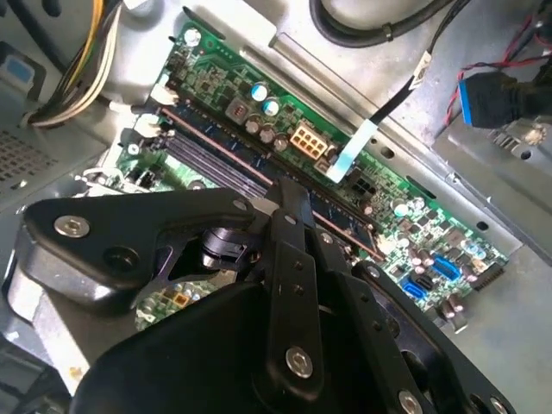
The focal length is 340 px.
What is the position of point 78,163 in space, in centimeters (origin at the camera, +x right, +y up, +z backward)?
(-10.6, 2.3, -18.3)

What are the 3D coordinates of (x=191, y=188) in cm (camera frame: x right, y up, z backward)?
(-5.2, 1.1, -21.1)

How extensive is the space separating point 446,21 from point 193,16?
12.3cm

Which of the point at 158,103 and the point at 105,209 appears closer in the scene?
the point at 105,209

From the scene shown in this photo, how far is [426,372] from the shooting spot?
3.53 inches

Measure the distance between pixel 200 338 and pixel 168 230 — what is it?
3.1cm

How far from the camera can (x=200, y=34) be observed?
0.563 ft

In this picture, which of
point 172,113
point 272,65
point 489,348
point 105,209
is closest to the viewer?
point 105,209

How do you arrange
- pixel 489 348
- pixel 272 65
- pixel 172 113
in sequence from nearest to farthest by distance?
pixel 172 113 < pixel 272 65 < pixel 489 348

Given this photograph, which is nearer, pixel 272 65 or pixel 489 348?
pixel 272 65

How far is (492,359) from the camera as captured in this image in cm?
20.4

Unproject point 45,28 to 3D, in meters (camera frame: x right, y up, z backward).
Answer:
(-0.124, 0.096, -0.182)

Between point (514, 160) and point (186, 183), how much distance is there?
16.9cm

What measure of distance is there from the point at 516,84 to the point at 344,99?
0.083 metres

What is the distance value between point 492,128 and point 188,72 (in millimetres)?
149

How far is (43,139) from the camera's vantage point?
0.181 m

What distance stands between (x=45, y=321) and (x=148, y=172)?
0.151 metres

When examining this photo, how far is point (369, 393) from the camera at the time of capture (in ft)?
0.211

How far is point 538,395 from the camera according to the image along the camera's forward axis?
17.4cm

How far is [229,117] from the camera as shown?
0.188 m

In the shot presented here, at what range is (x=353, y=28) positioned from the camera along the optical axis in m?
0.178

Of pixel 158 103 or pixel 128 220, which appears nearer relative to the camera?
pixel 128 220

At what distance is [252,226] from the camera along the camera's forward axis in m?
0.115
